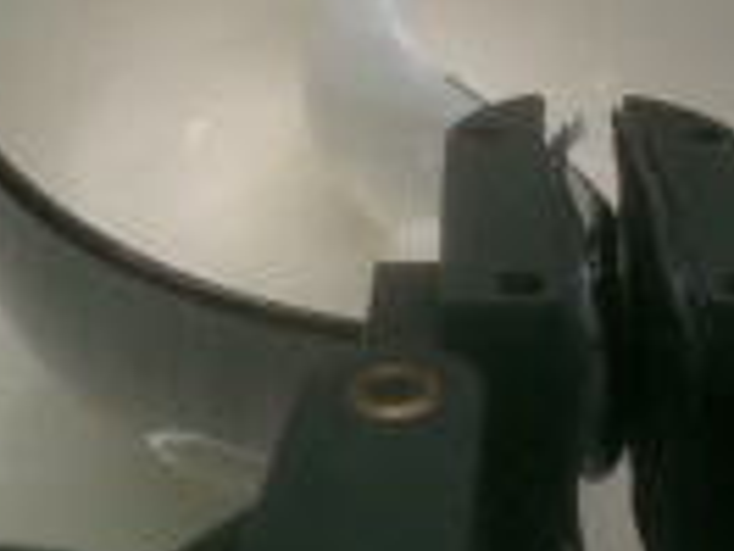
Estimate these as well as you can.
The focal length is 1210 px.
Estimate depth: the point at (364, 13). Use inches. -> 7.3 in
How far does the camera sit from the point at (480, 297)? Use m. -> 0.079 m
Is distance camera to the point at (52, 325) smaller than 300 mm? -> yes
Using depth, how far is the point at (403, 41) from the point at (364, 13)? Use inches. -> 0.3 in
